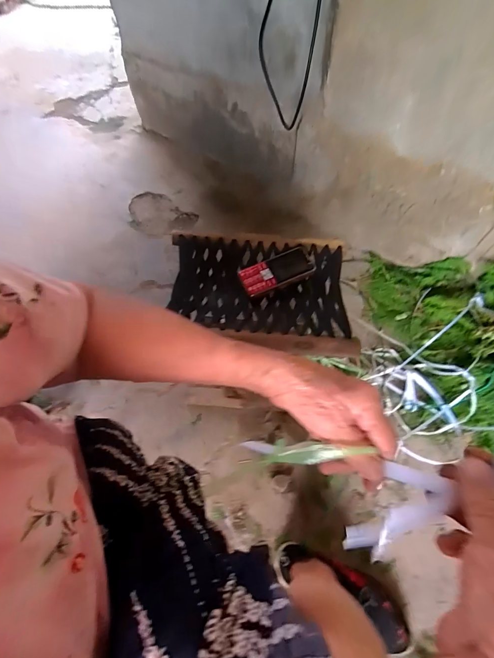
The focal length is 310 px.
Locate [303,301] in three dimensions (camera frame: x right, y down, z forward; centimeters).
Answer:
(9.5, -4.6, 52.2)

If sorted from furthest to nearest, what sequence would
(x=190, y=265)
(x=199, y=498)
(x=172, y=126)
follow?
1. (x=172, y=126)
2. (x=190, y=265)
3. (x=199, y=498)

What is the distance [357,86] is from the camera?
742mm

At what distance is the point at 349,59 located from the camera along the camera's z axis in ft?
2.446

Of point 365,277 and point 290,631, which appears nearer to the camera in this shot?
point 290,631

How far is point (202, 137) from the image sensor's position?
119.7cm

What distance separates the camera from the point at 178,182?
1.139 meters

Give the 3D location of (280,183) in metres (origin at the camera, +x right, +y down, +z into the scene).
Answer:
(0.113, -0.487, 1.048)

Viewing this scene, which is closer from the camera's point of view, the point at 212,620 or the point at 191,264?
the point at 212,620

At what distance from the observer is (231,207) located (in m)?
1.057

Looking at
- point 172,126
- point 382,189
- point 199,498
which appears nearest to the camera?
point 199,498

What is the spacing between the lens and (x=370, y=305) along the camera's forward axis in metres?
0.862

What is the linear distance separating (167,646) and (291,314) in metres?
0.400

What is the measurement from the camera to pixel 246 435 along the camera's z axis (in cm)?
72.4

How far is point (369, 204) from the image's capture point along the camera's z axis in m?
0.867

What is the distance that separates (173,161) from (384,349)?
1.033 meters

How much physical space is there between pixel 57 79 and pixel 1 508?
2.122 m

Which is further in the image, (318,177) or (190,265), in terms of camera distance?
(318,177)

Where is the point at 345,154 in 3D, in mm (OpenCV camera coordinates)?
(267, -474, 853)

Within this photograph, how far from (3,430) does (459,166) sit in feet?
3.049

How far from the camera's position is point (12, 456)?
0.194m

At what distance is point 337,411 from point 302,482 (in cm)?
50.5

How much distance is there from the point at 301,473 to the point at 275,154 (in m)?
0.939
